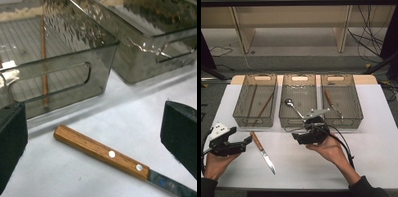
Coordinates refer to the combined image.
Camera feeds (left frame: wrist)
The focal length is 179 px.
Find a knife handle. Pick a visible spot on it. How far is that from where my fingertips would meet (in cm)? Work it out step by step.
Where the fingertips would meet: pixel (95, 110), depth ≈ 11.4 cm
Knife handle: pixel (99, 151), depth ≈ 17.3 cm
Forward = object depth - fingertip depth = 17.3 - 11.4 = 5.9 cm
Right of the fingertips ≈ 0.9 cm
Down from the fingertips ≈ 4.4 cm
Straight-line distance = √(forward² + right² + down²) = √(5.9² + 0.9² + 4.4²) = 7.4 cm
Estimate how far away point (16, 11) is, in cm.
35.7
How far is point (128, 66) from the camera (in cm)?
24.1
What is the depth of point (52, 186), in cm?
15.7
